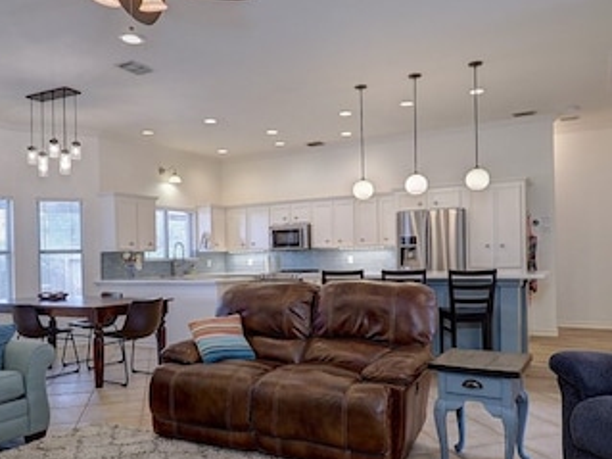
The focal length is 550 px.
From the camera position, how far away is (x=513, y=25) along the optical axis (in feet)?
14.9

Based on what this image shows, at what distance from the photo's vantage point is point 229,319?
3850 millimetres

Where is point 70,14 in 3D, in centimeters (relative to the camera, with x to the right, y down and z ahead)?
(-176, -158, 422)

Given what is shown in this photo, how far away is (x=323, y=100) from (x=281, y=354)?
3.69m

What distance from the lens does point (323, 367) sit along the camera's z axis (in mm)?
3372

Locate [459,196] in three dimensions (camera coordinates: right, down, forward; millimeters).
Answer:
(2168, -431, 7796)

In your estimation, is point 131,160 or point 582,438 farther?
point 131,160

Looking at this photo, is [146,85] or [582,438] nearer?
[582,438]

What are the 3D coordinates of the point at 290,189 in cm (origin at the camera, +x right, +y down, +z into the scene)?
(-26, -65, 945)

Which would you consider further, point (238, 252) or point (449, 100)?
point (238, 252)

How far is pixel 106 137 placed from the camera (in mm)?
7940

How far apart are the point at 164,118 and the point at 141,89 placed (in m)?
1.17

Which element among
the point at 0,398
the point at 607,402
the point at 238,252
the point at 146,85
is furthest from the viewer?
the point at 238,252

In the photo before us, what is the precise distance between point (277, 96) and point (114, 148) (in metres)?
2.99

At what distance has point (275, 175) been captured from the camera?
9635mm

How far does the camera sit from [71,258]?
25.2 ft

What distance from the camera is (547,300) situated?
7.49 m

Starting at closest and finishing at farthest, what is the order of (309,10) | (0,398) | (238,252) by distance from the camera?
(0,398) < (309,10) < (238,252)

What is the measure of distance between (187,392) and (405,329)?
144 cm

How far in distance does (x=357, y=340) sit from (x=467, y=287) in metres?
1.89

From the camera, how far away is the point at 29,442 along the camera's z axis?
346 centimetres

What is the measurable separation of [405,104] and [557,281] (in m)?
3.54

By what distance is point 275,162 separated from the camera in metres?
9.65
